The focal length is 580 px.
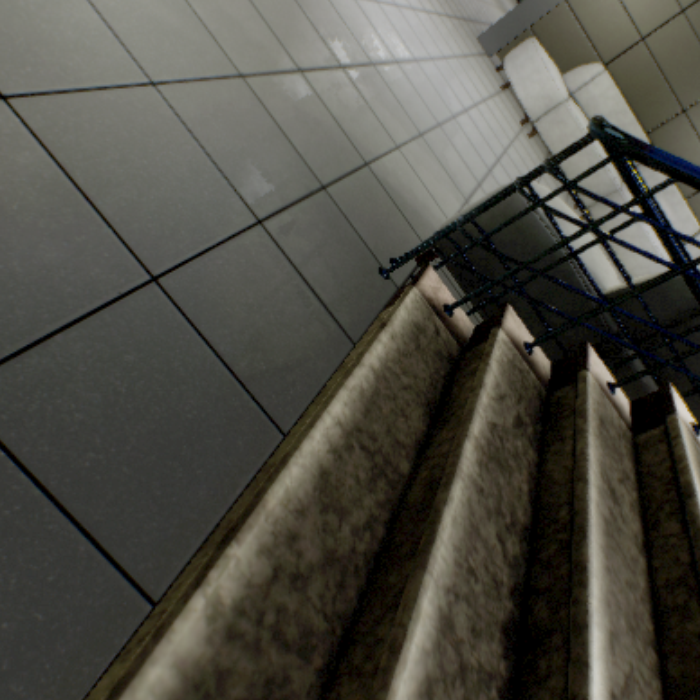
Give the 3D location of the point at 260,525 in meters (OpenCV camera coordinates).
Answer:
(-0.16, 0.32, 1.12)

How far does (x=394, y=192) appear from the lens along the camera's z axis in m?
2.74

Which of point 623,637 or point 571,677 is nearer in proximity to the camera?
point 571,677

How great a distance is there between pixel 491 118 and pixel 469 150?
1494 millimetres

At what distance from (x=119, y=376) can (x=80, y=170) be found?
52 centimetres

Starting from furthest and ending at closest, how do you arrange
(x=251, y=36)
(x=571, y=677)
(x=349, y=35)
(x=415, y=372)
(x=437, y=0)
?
1. (x=437, y=0)
2. (x=349, y=35)
3. (x=251, y=36)
4. (x=415, y=372)
5. (x=571, y=677)

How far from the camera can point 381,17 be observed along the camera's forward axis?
3.98 meters

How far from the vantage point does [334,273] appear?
2.02 meters

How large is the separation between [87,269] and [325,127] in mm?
1498

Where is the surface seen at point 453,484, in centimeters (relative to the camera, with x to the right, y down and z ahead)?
(24, 30, 133)

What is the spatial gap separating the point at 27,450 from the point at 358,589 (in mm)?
663

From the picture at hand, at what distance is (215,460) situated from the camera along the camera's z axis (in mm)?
1337

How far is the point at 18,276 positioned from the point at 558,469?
1403 mm

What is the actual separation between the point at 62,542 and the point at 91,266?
57 centimetres

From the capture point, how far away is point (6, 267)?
1.18 meters

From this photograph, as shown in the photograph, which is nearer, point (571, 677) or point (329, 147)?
point (571, 677)

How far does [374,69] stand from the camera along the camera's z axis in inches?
132

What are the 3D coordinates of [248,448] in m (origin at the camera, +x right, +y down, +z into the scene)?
(-0.23, 0.22, 1.42)

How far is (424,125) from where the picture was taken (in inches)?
142

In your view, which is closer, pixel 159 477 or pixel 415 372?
pixel 159 477

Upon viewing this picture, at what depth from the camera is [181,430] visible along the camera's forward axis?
1.31 metres

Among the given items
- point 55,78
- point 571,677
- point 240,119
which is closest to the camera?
point 571,677

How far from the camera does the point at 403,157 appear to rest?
304 centimetres
